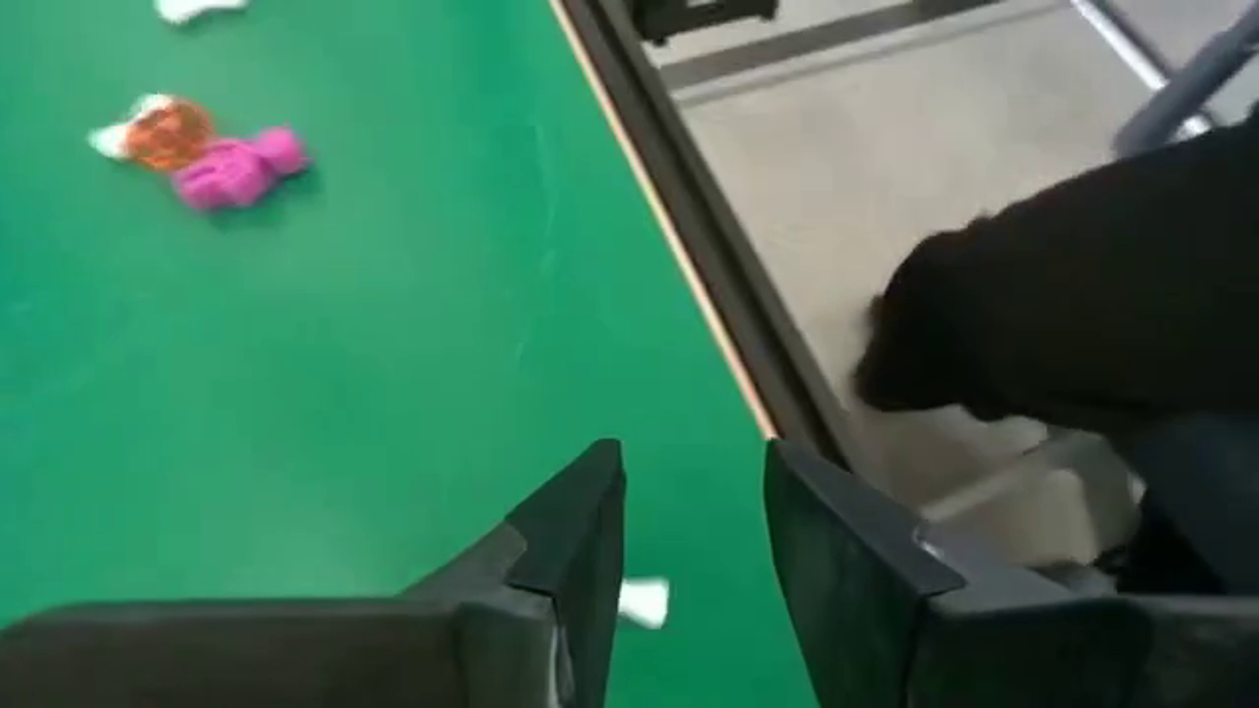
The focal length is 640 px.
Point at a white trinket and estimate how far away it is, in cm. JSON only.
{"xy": [644, 598], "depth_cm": 15.2}
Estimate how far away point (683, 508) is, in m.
0.164
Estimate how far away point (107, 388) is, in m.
0.161
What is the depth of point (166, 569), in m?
0.147
